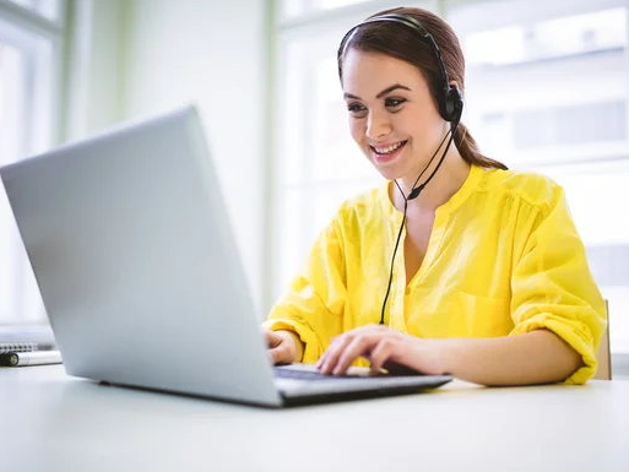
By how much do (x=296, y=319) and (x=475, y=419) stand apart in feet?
2.40

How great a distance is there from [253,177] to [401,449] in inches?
109

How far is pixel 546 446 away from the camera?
413 millimetres

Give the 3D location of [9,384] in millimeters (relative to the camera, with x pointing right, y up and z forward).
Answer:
(-368, -179, 786)

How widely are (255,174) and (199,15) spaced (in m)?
0.93

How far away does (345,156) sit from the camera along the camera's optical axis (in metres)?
3.19

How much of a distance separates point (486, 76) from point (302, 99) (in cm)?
94

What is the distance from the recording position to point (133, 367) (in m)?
0.69

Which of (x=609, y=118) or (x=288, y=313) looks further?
(x=609, y=118)

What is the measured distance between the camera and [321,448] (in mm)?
405

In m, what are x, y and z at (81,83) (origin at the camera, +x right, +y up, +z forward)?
(-1.18, 0.77, 3.28)

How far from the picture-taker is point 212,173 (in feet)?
1.62

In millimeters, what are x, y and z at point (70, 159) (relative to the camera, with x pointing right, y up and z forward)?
(-243, 76, 648)

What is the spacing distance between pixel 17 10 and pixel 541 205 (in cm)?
285

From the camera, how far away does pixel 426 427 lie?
18.9 inches

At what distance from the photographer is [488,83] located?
281 cm

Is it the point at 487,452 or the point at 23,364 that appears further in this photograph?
the point at 23,364

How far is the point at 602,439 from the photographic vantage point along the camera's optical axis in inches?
17.3

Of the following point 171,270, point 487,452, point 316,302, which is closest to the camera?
point 487,452

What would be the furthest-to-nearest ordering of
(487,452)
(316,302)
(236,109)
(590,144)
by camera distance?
(236,109) → (590,144) → (316,302) → (487,452)

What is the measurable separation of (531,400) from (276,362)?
0.42 meters

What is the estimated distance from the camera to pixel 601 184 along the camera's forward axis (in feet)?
8.20

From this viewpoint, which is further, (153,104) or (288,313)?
(153,104)
